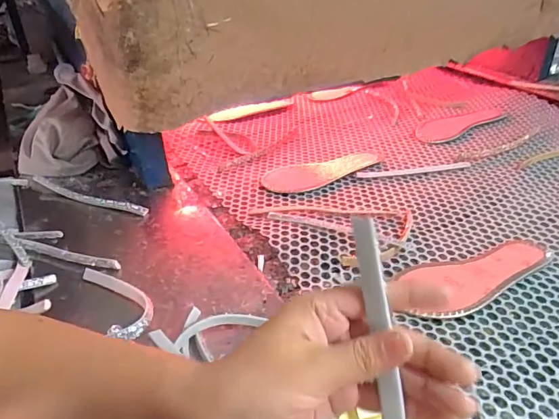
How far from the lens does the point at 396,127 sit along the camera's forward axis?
3.020 feet

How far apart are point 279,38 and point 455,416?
568 millimetres

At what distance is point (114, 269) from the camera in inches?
20.74

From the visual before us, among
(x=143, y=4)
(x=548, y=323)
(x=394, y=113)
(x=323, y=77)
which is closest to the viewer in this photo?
(x=548, y=323)

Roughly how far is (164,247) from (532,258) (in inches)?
17.87

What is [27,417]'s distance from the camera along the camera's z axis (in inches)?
10.89

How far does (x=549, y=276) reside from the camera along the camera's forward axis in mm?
532

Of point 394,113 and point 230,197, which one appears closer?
point 230,197

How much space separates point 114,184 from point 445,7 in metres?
0.614

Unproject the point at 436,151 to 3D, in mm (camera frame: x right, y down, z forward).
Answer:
(286, -107, 806)

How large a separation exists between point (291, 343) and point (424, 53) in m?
0.653

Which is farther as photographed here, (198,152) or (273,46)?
(198,152)

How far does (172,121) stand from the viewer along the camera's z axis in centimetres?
61.2

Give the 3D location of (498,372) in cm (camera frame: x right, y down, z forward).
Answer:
(21.0, 15.6, 42.3)

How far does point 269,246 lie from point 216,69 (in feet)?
0.841

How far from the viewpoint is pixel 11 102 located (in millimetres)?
1027

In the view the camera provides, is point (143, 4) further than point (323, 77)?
No

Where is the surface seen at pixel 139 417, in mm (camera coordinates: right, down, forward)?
(-79, 117, 248)

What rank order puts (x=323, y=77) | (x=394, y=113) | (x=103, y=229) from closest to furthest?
(x=103, y=229)
(x=323, y=77)
(x=394, y=113)

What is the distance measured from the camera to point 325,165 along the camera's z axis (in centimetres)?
75.0

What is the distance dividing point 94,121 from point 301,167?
0.362 metres

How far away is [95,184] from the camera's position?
0.705 metres

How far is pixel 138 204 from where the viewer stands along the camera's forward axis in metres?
0.651
